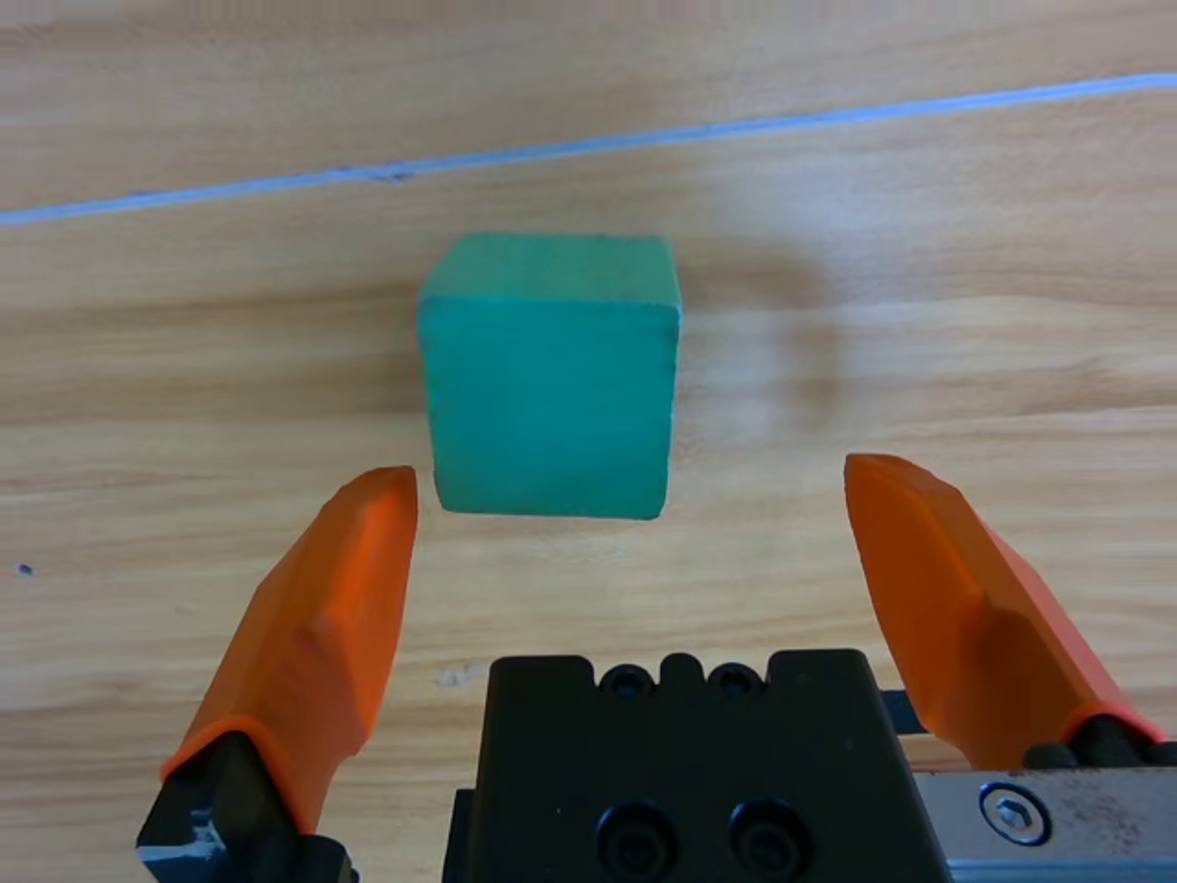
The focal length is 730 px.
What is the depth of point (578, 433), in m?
0.120
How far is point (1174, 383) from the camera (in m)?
0.154
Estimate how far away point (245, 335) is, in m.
0.157
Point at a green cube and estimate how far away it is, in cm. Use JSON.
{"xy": [548, 374], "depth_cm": 11.5}
